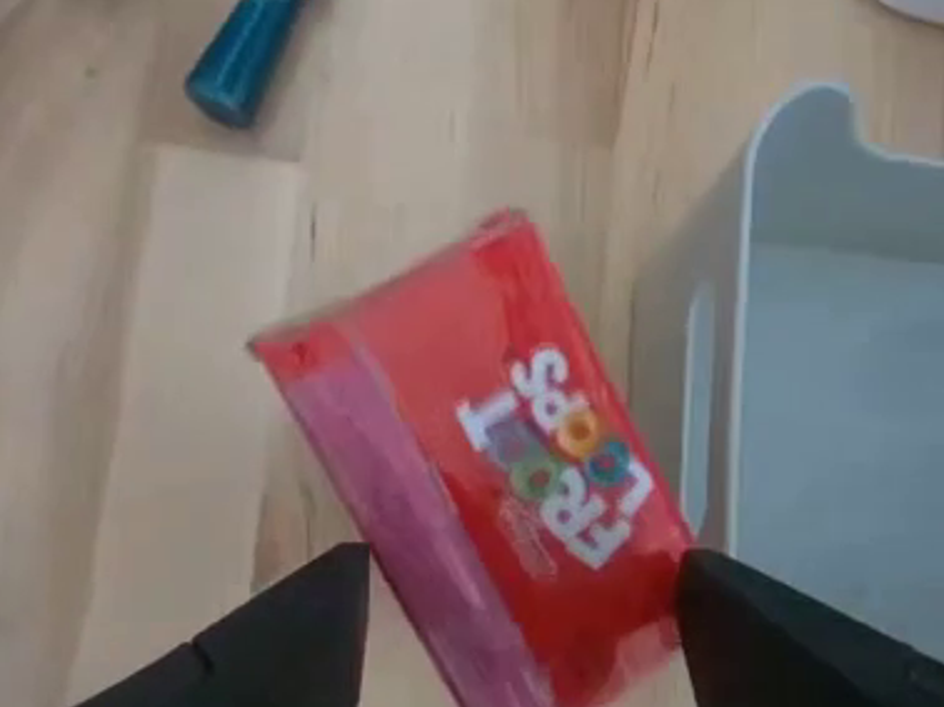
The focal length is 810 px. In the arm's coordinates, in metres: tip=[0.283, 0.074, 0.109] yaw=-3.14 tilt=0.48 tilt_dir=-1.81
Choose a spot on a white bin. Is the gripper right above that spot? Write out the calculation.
White bin: pixel (850, 395)
Where the gripper would land: (541, 574)
Gap right in the image ≈ 0.125 m
Gap up in the image ≈ 0.046 m
Image right, in the arm's axes = (cos(yaw), sin(yaw)) = (cos(-3.14), sin(-3.14)) = (-1.000, -0.002)
Image up, in the arm's axes = (-sin(yaw), cos(yaw)) = (0.002, -1.000)
Move = gap right × image right + gap up × image up = 0.125 × (-1.000, -0.002) + 0.046 × (0.002, -1.000) = (-0.125, -0.046) m
Target = tip + move = (0.283, 0.074) + (-0.125, -0.046) = (0.158, 0.028) m
Length of the move = √((-0.125)² + (-0.046)²) = 0.133 m
Lined up (within 0.02 m)? 0.133 ≥ 0.02, so no
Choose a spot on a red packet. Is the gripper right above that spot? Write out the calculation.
Red packet: pixel (450, 393)
Where the gripper would land: (541, 574)
Gap right in the image ≈ -0.013 m
Gap up in the image ≈ 0.023 m
Image right, in the arm's axes = (cos(yaw), sin(yaw)) = (cos(-3.14), sin(-3.14)) = (-1.000, -0.002)
Image up, in the arm's axes = (-sin(yaw), cos(yaw)) = (0.002, -1.000)
Move = gap right × image right + gap up × image up = -0.013 × (-1.000, -0.002) + 0.023 × (0.002, -1.000) = (0.013, -0.023) m
Target = tip + move = (0.283, 0.074) + (0.013, -0.023) = (0.296, 0.051) m
Length of the move = √(0.013² + (-0.023)²) = 0.026 m
Lined up (within 0.02 m)? 0.026 ≥ 0.02, so no
